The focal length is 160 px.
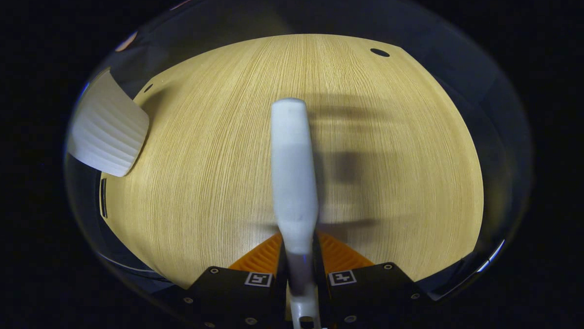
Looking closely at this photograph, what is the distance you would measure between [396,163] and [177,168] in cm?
31.0

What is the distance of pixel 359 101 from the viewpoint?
7.95 inches

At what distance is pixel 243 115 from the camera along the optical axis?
21.0 cm

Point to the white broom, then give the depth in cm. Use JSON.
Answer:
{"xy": [293, 171], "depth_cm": 11.7}

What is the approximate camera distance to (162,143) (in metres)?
0.218

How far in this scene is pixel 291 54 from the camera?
0.853 feet

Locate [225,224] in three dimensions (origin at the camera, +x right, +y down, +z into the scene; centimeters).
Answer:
(-8.0, 8.1, 16.3)

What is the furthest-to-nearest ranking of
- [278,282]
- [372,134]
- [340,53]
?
[340,53] > [372,134] > [278,282]

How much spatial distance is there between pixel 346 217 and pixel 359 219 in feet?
0.053

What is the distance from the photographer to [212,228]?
162 millimetres

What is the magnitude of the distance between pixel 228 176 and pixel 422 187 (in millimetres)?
254

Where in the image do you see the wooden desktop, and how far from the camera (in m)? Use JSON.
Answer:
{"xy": [216, 156], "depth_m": 0.193}

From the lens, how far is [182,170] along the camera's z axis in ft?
0.632

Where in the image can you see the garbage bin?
(108, 131)

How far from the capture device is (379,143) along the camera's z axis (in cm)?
17.8

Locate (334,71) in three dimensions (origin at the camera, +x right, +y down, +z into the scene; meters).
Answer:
(0.075, -0.190, 0.229)

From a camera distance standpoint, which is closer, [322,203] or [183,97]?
[322,203]

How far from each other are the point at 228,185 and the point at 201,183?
0.044m

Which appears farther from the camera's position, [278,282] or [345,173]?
[345,173]

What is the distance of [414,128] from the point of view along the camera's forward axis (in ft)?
0.592
